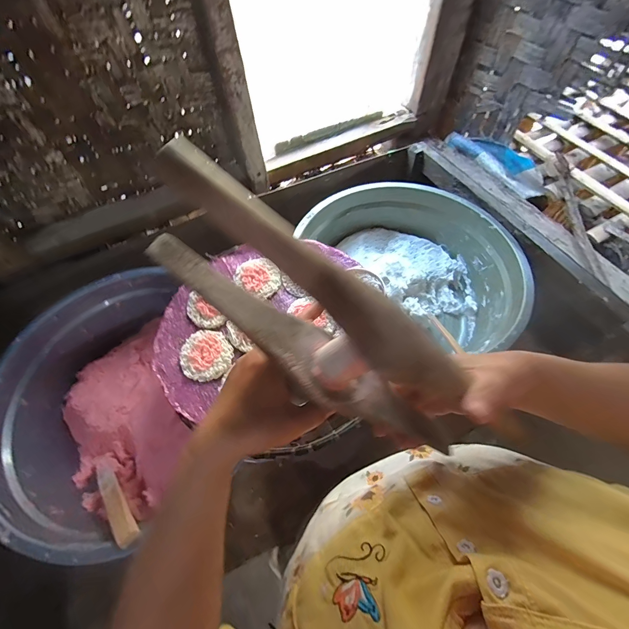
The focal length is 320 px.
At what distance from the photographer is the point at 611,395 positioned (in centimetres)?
28.5

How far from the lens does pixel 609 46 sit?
0.525 metres

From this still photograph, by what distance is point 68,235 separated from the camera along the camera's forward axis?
64.4 cm

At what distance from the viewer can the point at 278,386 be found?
0.782ft

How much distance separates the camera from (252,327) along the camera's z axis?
0.702 ft

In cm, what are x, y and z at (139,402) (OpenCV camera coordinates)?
(-31.3, 15.6, 55.7)

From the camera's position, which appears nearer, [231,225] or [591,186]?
[231,225]

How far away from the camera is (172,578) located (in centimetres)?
22.2

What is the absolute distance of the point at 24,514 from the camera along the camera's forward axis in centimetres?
39.9

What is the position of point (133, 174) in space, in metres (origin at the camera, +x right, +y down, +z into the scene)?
(-0.399, -0.308, 0.676)

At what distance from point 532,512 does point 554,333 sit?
0.491 metres

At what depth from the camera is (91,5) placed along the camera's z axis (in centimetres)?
45.3

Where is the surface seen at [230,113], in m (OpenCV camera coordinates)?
(-0.158, -0.377, 0.579)

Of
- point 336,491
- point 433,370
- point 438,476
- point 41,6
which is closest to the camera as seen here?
point 433,370

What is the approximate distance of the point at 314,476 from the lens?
55.3 cm

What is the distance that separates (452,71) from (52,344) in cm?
103.3

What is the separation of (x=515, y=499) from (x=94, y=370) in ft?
2.138

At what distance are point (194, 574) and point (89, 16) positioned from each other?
733 mm

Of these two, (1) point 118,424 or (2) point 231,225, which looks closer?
(2) point 231,225

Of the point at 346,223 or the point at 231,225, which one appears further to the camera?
the point at 346,223

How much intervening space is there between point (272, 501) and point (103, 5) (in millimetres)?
822

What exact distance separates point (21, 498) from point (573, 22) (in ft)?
3.697

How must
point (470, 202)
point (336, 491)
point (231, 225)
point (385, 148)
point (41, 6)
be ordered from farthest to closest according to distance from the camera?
point (385, 148)
point (470, 202)
point (41, 6)
point (336, 491)
point (231, 225)
